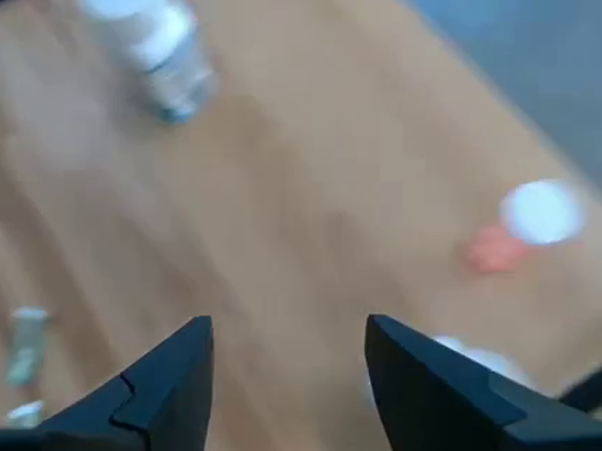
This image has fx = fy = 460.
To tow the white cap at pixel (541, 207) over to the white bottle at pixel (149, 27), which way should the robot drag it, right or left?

Left.

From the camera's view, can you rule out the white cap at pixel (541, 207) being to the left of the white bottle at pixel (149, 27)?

Yes.

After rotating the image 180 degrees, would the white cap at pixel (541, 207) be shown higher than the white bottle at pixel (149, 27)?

Yes.

